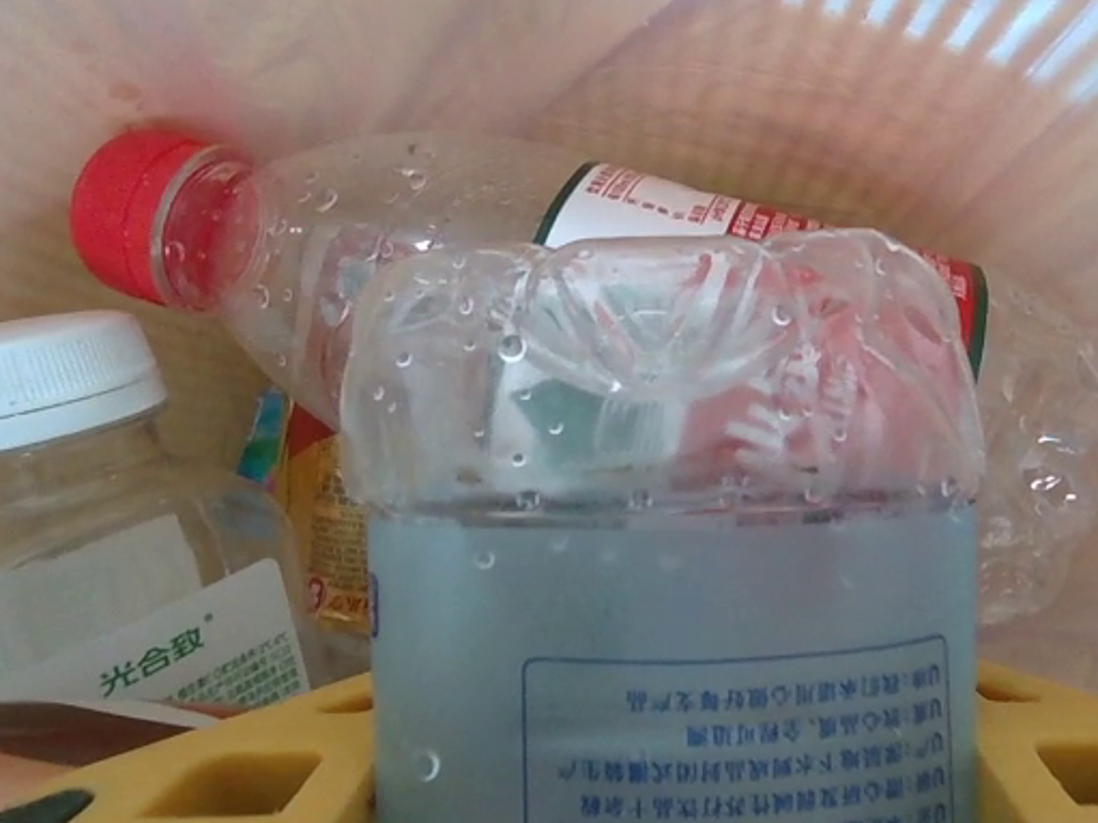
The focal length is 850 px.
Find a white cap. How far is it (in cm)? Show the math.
Position in the image: (59, 372)
Opposite edges: (53, 317), (76, 433)
Apparent size = √((76 − 53)² + (433 − 317)²) = 118 px
Real size ≈ 2.0 cm
Distance = focal length × real size ÷ apparent size = 850 × 2.0 ÷ 118 = 14.4 cm
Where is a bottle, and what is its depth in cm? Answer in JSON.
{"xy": [188, 226], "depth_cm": 14.8}
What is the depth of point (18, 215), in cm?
14.6
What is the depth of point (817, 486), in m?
0.061
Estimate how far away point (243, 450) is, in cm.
19.9
